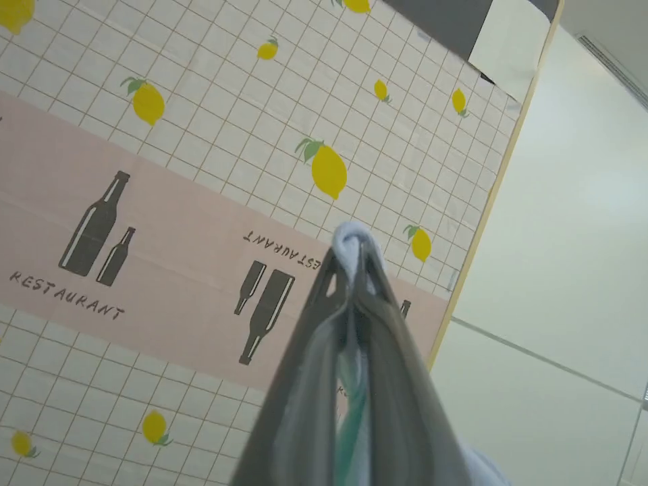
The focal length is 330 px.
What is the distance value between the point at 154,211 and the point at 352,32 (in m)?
0.529

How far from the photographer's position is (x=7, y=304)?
52.7 cm

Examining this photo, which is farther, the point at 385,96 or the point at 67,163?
the point at 385,96

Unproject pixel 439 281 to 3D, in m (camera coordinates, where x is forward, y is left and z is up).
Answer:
(0.745, -0.263, -0.088)

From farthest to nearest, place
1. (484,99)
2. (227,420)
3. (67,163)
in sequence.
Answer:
(484,99), (227,420), (67,163)

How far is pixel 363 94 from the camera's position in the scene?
0.671 metres

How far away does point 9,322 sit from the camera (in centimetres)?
52.6

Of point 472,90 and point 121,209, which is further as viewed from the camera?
point 472,90

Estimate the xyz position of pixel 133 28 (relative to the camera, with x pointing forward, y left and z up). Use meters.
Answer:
(0.554, 0.330, 0.372)

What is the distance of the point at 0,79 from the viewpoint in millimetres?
506

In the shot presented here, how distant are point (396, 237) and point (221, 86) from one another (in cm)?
45.4

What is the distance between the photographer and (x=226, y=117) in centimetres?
60.1

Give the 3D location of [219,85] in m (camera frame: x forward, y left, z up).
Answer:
(0.595, 0.192, 0.289)

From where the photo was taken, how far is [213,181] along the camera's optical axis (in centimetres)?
60.0

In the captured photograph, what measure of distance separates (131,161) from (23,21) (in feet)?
0.916

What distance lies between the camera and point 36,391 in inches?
21.14

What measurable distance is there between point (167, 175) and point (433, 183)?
538mm

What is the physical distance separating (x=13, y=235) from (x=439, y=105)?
0.841 m

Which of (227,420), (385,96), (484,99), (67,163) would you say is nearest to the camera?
(67,163)

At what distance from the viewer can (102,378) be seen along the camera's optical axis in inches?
22.05

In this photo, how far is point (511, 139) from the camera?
2.557 feet

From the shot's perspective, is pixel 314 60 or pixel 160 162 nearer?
pixel 160 162

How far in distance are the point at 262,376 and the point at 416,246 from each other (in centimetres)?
41.1
